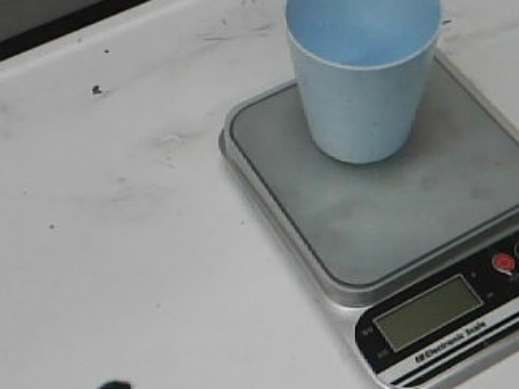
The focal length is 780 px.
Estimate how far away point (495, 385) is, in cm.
39.5
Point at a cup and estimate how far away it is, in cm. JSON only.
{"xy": [360, 18], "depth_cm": 40.3}
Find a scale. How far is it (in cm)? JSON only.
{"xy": [446, 257], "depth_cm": 40.4}
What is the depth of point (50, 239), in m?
0.451
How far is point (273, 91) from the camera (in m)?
0.454
